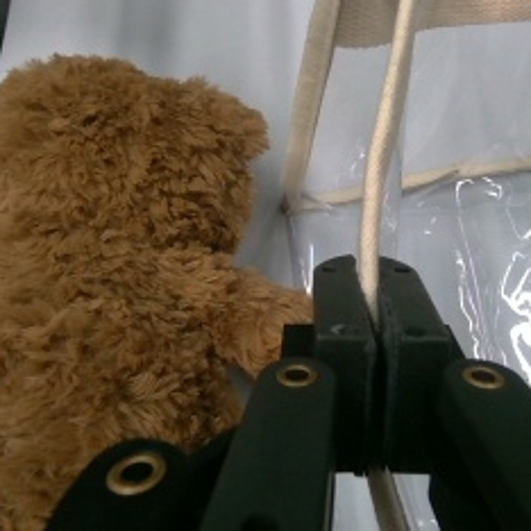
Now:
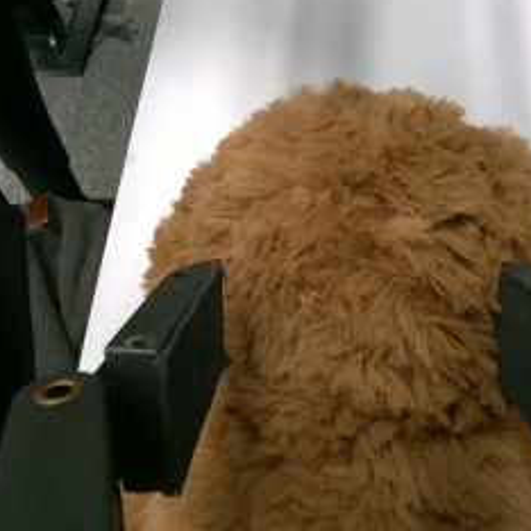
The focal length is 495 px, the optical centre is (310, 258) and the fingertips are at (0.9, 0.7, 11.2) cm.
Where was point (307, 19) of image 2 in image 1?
[130, 17]
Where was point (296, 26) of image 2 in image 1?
[121, 22]
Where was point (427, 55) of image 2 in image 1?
[220, 42]
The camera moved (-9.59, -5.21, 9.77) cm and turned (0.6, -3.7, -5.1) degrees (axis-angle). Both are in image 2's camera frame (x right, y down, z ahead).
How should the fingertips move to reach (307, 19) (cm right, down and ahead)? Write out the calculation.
Match in image 1: (130, 17)
Lens distortion: small
Corrected for the turn = (130, 17) rotated by (-0.6, 3.7, 5.1) degrees = (187, 15)
Parallax in x = 187 - 307 = -120 px
Pixels from centre = 187 - 310 = -123 px
Depth = (focal length * move right - pixels from centre * move ahead) / parallax = (495 * (-9.59) - (-123) * 9.77) / (-120) = (-4747.05 - (-1201.71)) / (-120) = -3545.34 / (-120) = 29.5 cm
Right of the camera = (x - centre x) * depth / focal length = (307 - 310) * 29.5 / 495 = -0.2 cm
Down from the camera = (y - centre y) * depth / focal length = (19 - 258) * 29.5 / 495 = -14.2 cm
From the fingertips = (right, down, depth) - fingertips = (-0.2, -14.2, 29.5) - (0.9, 0.7, 11.2) = (-1.1, -14.9, 18.3) cm
Between the fingers? no
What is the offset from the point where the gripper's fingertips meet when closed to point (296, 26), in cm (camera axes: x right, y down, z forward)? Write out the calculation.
Match in image 1: (121, 22)
Lens distortion: small
Corrected for the turn = (121, 22) rotated by (-0.6, 3.7, 5.1) degrees = (178, 19)
Parallax in x = 178 - 296 = -118 px
Pixels from centre = 178 - 310 = -132 px
Depth = (focal length * move right - pixels from centre * move ahead) / parallax = (495 * (-9.59) - (-132) * 9.77) / (-118) = (-4747.05 - (-1289.64)) / (-118) = -3457.41 / (-118) = 29.3 cm
Right of the camera ~ -0.9 cm
Down from the camera ~ -13.9 cm
From the fingertips = (right, down, depth) - fingertips = (-0.9, -13.9, 29.3) - (0.9, 0.7, 11.2) = (-1.8, -14.6, 18.1) cm
Between the fingers? no
